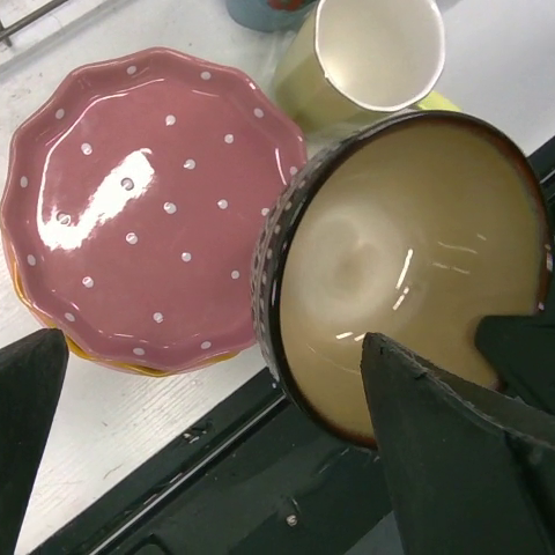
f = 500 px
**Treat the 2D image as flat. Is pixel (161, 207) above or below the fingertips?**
above

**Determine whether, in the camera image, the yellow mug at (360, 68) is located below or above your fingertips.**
above

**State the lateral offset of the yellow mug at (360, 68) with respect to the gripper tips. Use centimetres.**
right: 8.3 cm

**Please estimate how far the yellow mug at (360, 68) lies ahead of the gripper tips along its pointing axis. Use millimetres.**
approximately 218 mm

